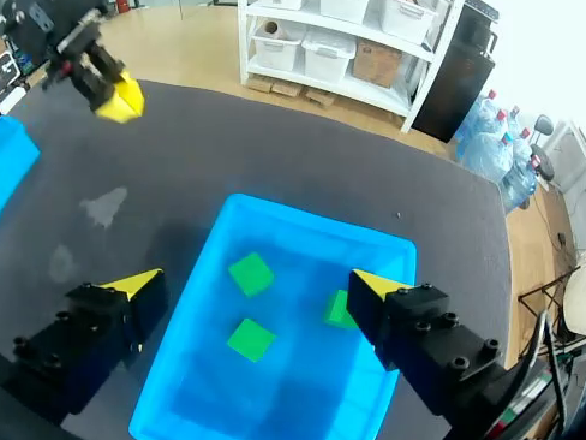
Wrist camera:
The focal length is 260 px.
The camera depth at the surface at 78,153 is 29.1 centimetres.
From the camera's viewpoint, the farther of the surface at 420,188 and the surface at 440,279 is the surface at 420,188.
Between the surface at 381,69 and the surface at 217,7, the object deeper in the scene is the surface at 217,7.
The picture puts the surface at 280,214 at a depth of 20.4 centimetres.
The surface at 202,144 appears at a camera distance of 32.0 centimetres.
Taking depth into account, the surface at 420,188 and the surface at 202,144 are 31.1 centimetres apart.
